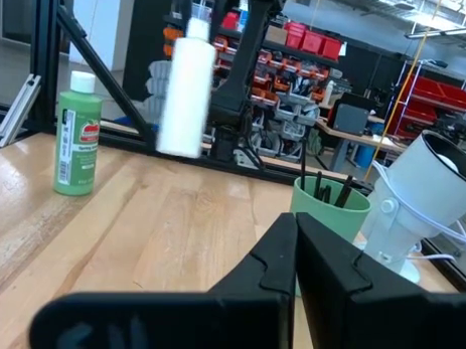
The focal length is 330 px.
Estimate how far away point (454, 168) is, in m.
0.41
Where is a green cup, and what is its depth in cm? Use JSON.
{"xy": [343, 219], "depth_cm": 32.4}
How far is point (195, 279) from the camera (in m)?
0.35
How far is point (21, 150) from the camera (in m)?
0.53
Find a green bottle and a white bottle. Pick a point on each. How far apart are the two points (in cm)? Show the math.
Green bottle: at (80, 103), depth ≈ 39.2 cm
White bottle: at (184, 114), depth ≈ 37.0 cm
Gap across the image ≈ 13.3 cm
Depth gap = 39.2 − 37.0 = 2.2 cm
Straight-line distance = √(gap across the image² + depth gap²) = √(13.3² + 2.2²) = 13.5 cm
